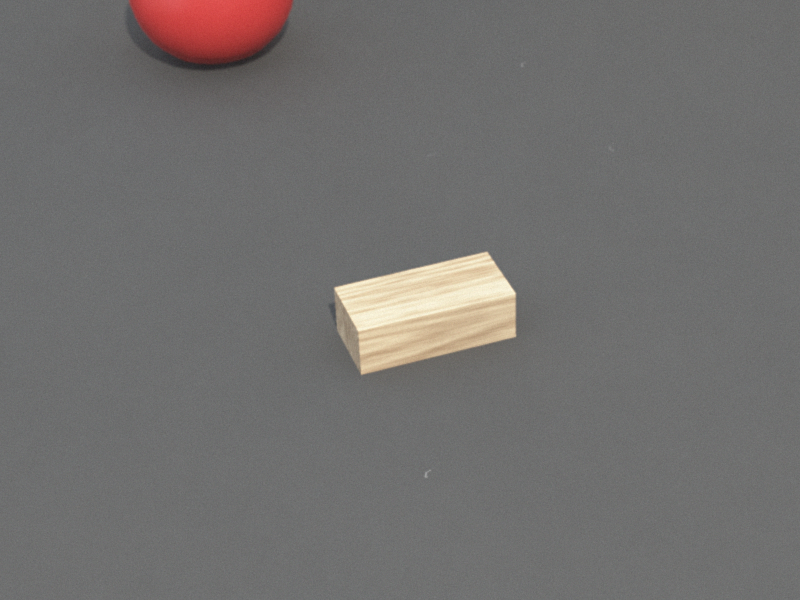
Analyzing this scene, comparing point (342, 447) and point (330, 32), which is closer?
point (342, 447)

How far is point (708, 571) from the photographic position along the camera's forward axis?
0.51m

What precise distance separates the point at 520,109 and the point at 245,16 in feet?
0.35

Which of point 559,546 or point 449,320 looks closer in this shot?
point 559,546

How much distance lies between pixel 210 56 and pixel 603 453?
25.4 cm

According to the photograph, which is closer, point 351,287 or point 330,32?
point 351,287

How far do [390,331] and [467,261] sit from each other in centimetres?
3.9

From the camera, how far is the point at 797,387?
1.874 ft

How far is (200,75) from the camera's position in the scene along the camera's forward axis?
0.74m

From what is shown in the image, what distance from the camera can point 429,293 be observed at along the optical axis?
0.59m

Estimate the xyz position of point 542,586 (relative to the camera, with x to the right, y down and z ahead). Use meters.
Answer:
(0.038, 0.076, 0.509)

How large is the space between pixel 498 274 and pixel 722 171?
115 mm

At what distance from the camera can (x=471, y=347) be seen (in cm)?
59.3

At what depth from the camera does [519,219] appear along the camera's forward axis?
0.65 metres

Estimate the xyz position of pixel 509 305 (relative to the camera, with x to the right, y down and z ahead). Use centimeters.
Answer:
(3.4, 0.2, 58.8)

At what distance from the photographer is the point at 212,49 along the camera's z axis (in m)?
0.72

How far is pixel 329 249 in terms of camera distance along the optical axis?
2.095ft

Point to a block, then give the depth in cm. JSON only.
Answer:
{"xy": [425, 312], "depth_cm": 58.1}
